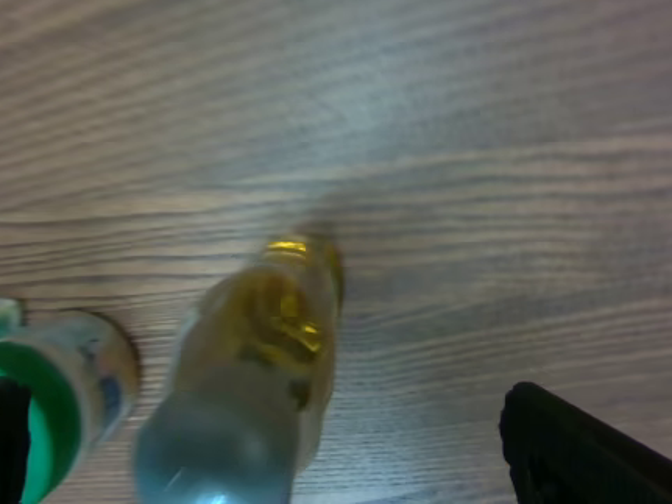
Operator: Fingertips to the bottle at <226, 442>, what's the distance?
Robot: 0.4 inches
